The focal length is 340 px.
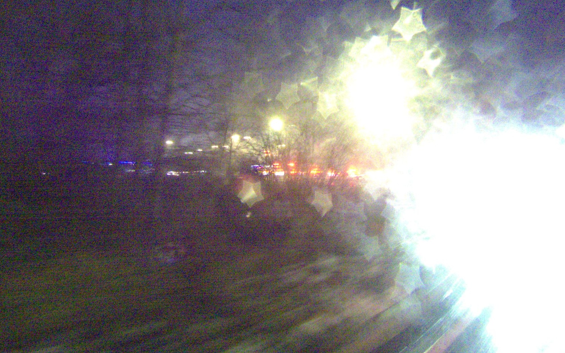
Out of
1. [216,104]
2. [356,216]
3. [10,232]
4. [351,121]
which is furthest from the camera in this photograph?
[351,121]

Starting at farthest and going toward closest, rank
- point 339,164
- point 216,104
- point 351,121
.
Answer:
point 339,164 > point 351,121 > point 216,104

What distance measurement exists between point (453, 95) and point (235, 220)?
557 cm

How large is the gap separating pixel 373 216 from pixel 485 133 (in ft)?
178

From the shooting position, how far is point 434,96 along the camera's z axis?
24.4 feet

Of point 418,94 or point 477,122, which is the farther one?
point 477,122

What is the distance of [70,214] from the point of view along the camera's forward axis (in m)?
4.68

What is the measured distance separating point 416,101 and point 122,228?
754cm

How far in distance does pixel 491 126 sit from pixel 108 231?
5658 centimetres

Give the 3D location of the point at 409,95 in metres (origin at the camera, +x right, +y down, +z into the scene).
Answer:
(2.90, -1.78, 7.68)

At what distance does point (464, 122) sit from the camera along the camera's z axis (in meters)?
53.5

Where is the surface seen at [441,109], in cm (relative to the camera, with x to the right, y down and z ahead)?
(345, -140, 735)

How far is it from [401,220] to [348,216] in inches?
50.9

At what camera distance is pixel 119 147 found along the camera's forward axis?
5473 mm

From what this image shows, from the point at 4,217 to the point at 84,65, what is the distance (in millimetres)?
2390

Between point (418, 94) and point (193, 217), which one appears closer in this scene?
point (193, 217)

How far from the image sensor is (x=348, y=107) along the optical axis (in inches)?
477

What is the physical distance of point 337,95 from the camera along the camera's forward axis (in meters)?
12.3

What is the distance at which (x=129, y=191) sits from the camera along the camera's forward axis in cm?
560

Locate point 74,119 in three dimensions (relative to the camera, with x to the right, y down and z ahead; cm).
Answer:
(-337, -89, 550)

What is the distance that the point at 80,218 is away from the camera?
453 cm

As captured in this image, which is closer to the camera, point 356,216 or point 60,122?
point 60,122

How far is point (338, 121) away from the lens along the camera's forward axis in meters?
12.0
